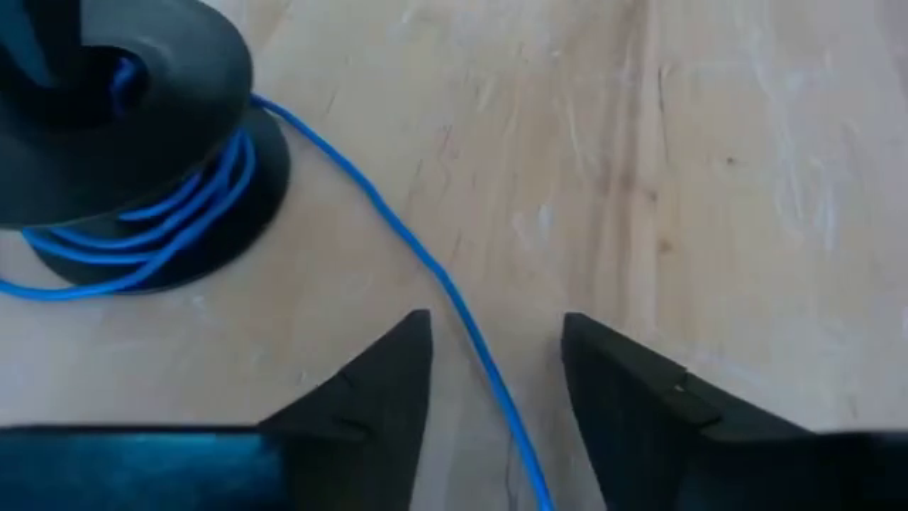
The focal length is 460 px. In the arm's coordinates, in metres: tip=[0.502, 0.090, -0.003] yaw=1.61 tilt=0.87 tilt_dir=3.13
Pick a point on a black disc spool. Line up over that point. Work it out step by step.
Black disc spool: pixel (90, 168)
Where the gripper would land: (496, 334)
Error right in the picture ~ -0.079 m
Error up in the picture ~ 0.019 m
Picture right, in the arm's axes = (cos(yaw), sin(yaw)) = (cos(1.61), sin(1.61)) = (-0.039, 0.999)
Picture up, in the arm's axes = (-sin(yaw), cos(yaw)) = (-0.999, -0.039)
Move = error right * picture right + error up * picture up = -0.079 * (-0.039, 0.999) + 0.019 * (-0.999, -0.039) = (-0.016, -0.080) m
Target = tip + move = (0.502, 0.090) + (-0.016, -0.080) = (0.486, 0.010) m
Distance to move = sqrt((-0.016)**2 + (-0.080)**2) = 0.082 m
Lined up to begin with (within 0.02 m)? 0.082 >= 0.02, so no
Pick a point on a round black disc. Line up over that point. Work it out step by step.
Round black disc: pixel (237, 227)
Where the gripper would land: (496, 334)
Error right in the picture ~ -0.063 m
Error up in the picture ~ 0.025 m
Picture right, in the arm's axes = (cos(yaw), sin(yaw)) = (cos(1.61), sin(1.61)) = (-0.039, 0.999)
Picture up, in the arm's axes = (-sin(yaw), cos(yaw)) = (-0.999, -0.039)
Move = error right * picture right + error up * picture up = -0.063 * (-0.039, 0.999) + 0.025 * (-0.999, -0.039) = (-0.023, -0.064) m
Target = tip + move = (0.502, 0.090) + (-0.023, -0.064) = (0.479, 0.026) m
Distance to move = sqrt((-0.023)**2 + (-0.064)**2) = 0.068 m
Lined up to begin with (within 0.02 m)? 0.068 >= 0.02, so no
